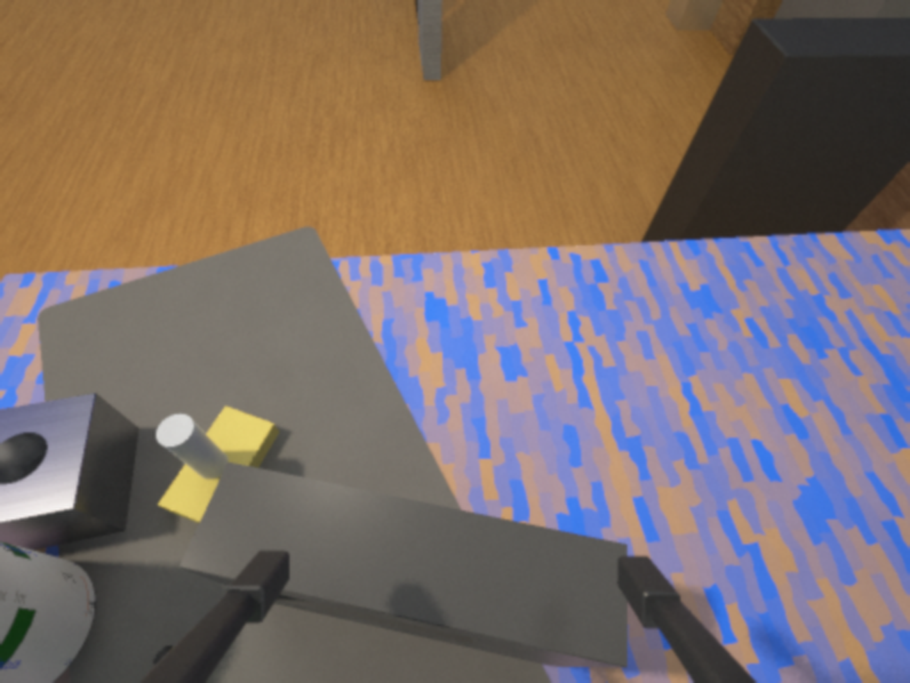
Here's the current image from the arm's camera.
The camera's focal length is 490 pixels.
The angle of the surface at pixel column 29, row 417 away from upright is 90 degrees.
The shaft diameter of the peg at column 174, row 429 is 0.7 inches.
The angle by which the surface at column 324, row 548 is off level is 0 degrees.
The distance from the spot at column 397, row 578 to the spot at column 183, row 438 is 5.6 inches.
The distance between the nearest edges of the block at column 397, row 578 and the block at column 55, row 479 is 3.7 inches.
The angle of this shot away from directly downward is 34 degrees.
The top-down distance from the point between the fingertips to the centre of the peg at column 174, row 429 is 6.2 inches.
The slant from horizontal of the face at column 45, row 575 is 90 degrees.
